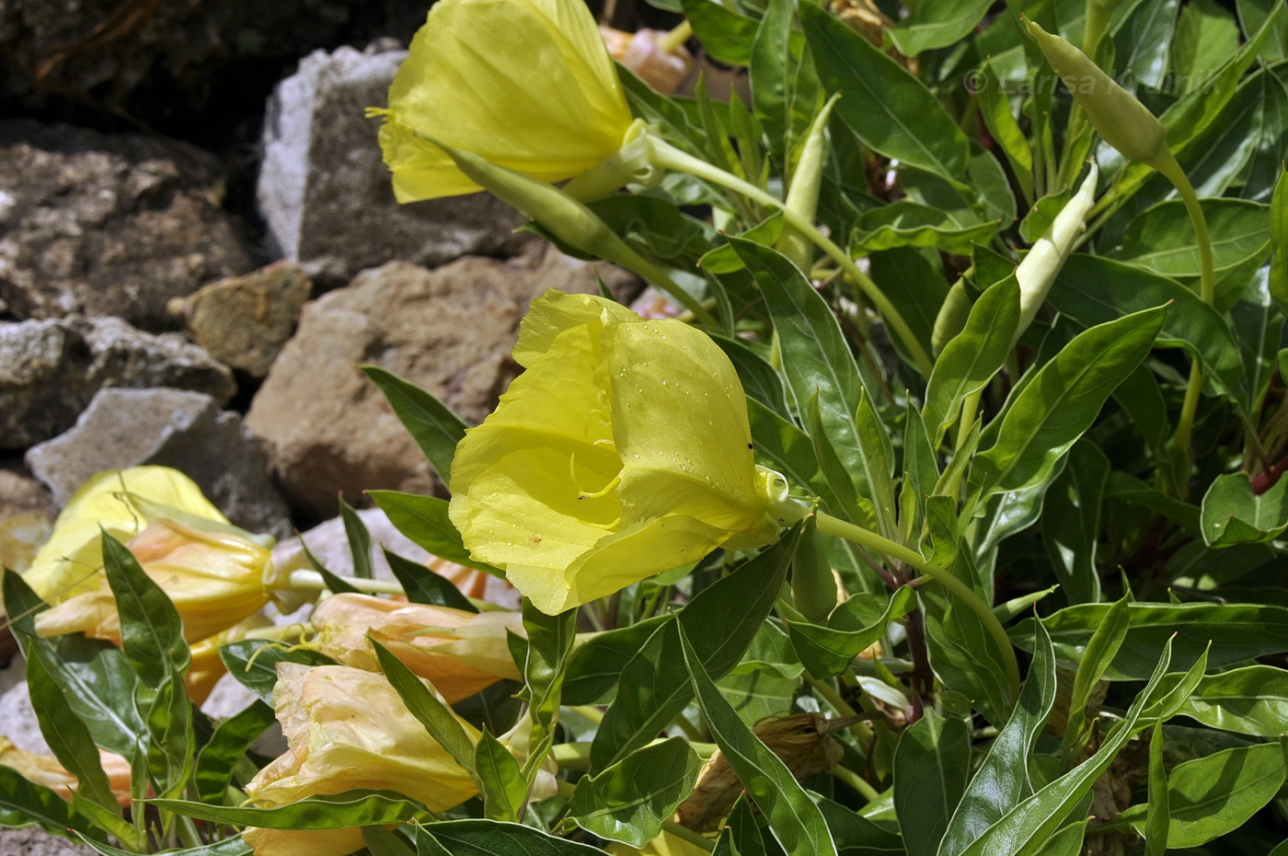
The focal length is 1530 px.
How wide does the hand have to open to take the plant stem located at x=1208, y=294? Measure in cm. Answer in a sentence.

The span of the plant stem located at x=1208, y=294 from edge to edge is 0.3 cm.

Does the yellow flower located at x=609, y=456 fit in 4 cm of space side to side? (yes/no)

No.

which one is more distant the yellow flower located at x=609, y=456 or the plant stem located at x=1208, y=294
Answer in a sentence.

In terms of distance to the camera, between the yellow flower located at x=609, y=456 and the plant stem located at x=1208, y=294 the larger belongs to the plant stem.

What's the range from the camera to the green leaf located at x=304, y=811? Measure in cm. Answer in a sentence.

The range from the camera to the green leaf located at x=304, y=811 is 26.7 cm.

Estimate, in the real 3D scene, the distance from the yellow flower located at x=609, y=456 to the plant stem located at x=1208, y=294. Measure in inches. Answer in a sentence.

Between the yellow flower located at x=609, y=456 and the plant stem located at x=1208, y=294, the distance is 5.4 in.

